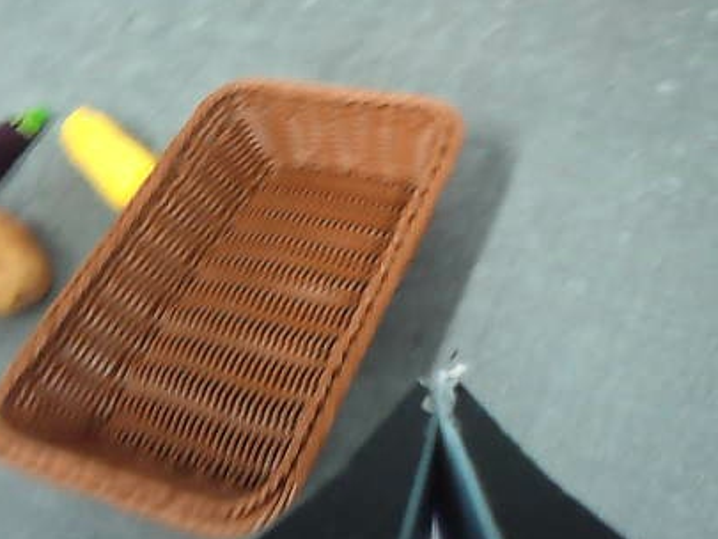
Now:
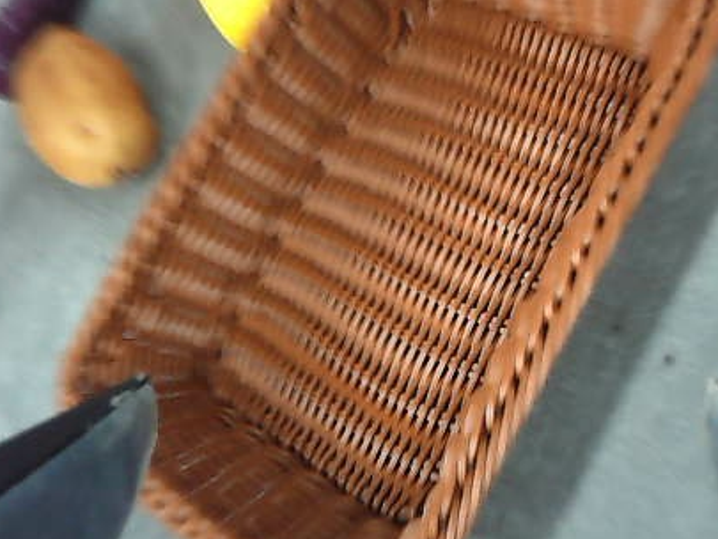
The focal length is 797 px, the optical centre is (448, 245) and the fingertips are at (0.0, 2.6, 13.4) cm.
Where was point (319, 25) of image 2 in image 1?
[194, 177]
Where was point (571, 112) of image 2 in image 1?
[369, 217]
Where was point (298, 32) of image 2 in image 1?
[179, 182]
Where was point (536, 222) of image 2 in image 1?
[349, 283]
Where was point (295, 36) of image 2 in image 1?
[176, 184]
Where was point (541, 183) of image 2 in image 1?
[351, 260]
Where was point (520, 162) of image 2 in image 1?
[336, 251]
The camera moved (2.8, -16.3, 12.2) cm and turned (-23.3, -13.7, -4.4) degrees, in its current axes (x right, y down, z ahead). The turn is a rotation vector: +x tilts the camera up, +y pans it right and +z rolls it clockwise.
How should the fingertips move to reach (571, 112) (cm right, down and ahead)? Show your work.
Match in image 1: (369, 217)
Lens distortion: small
Corrected for the turn = (369, 217) rotated by (23.3, 13.7, 4.4) degrees = (581, -134)
Parallax in y = -134 − 112 = -246 px
Pixels from centre = -134 − 245 = -379 px
Depth = (focal length × move down − pixels from centre × move ahead) ÷ parallax = (797 × (-16.3) − (-379) × 12.2) ÷ (-246) = (-12991.1 − (-4623.8)) ÷ (-246) = -8367.3 ÷ (-246) = 34.0 cm
Right of the camera = (x − centre x) × depth ÷ focal length = (571 − 448) × 34.0 ÷ 797 = 5.2 cm
Down from the camera = (y − centre y) × depth ÷ focal length = (112 − 245) × 34.0 ÷ 797 = -5.7 cm
From the fingertips = (right, down, depth) − fingertips = (5.2, -5.7, 34.0) − (0.0, 2.6, 13.4) = (5.2, -8.3, 20.6) cm
Between the fingers? no
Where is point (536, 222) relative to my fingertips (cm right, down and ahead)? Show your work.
Match in image 1: (349, 283)
Lens distortion: small
Corrected for the turn = (349, 283) rotated by (23.3, 13.7, 4.4) degrees = (553, -56)
Parallax in y = -56 − 222 = -278 px
Pixels from centre = -56 − 245 = -301 px
Depth = (focal length × move down − pixels from centre × move ahead) ÷ parallax = (797 × (-16.3) − (-301) × 12.2) ÷ (-278) = (-12991.1 − (-3672.2)) ÷ (-278) = -9318.9 ÷ (-278) = 33.5 cm
Right of the camera = (x − centre x) × depth ÷ focal length = (536 − 448) × 33.5 ÷ 797 = 3.7 cm
Down from the camera = (y − centre y) × depth ÷ focal length = (222 − 245) × 33.5 ÷ 797 = -1.0 cm
From the fingertips = (right, down, depth) − fingertips = (3.7, -1.0, 33.5) − (0.0, 2.6, 13.4) = (3.7, -3.6, 20.1) cm
Between the fingers? no
